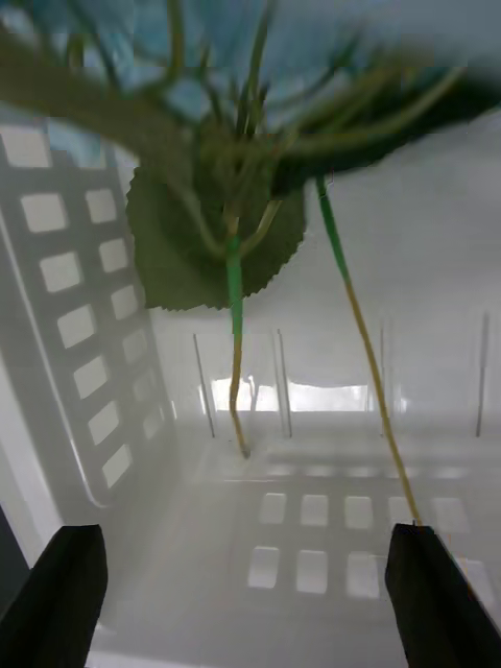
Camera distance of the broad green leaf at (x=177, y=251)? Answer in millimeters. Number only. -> 198
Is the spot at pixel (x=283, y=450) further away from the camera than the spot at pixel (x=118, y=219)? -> yes
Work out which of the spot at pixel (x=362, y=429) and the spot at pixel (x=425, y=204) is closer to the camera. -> spot at pixel (x=425, y=204)
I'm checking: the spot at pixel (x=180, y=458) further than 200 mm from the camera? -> yes
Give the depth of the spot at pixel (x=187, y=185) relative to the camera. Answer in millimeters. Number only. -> 188
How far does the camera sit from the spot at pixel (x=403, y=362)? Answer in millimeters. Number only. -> 226
